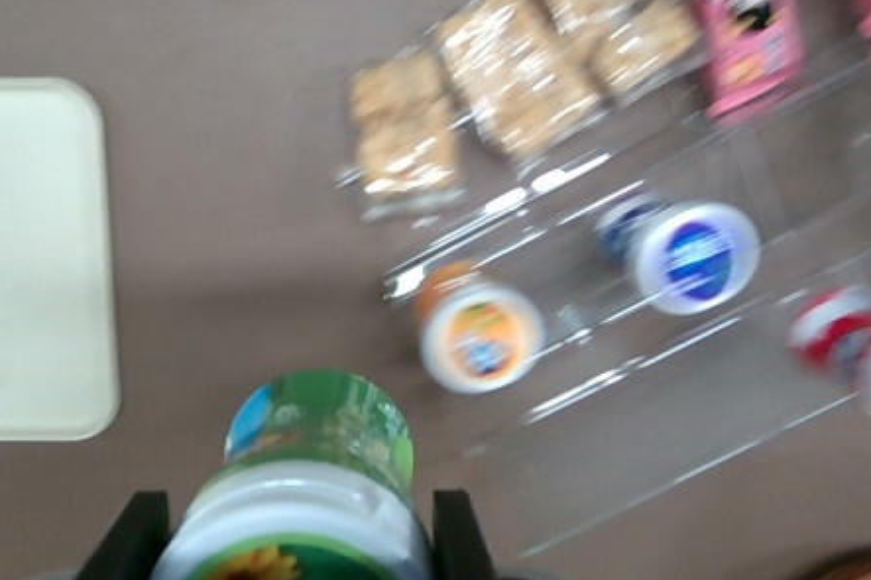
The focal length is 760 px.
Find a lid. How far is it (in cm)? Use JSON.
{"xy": [695, 248], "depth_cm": 38.7}
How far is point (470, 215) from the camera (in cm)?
55.3
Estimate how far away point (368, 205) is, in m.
0.501
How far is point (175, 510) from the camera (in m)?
0.596
